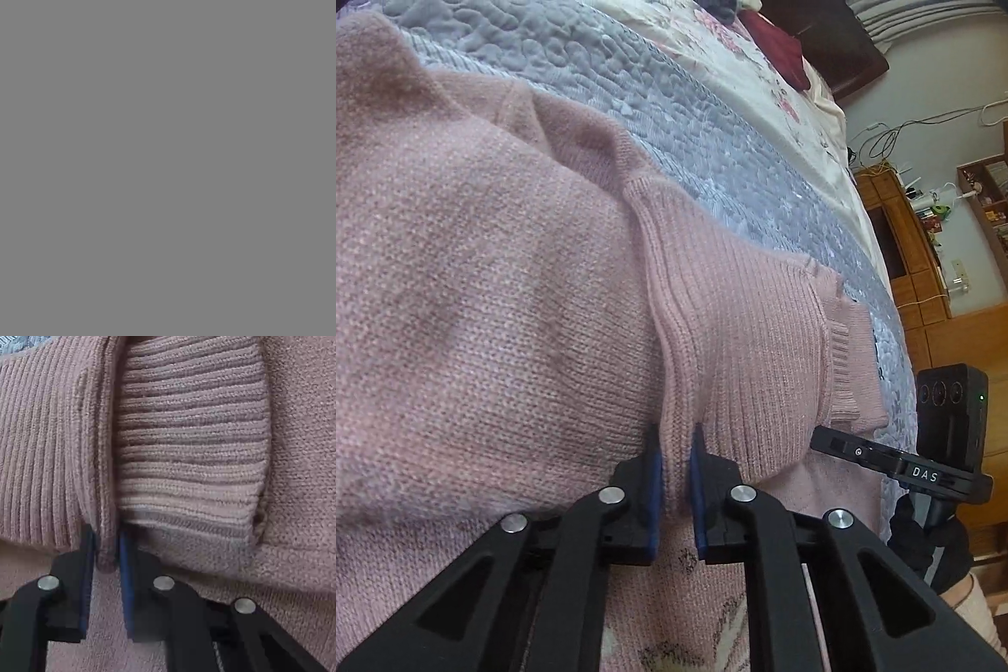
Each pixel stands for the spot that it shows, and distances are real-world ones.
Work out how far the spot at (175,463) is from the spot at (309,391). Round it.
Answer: 2 inches
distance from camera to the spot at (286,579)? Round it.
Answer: 3 inches
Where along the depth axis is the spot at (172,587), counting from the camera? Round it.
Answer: 3 inches
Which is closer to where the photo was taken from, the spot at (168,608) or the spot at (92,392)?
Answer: The spot at (168,608)
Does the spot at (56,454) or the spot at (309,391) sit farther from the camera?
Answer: The spot at (56,454)
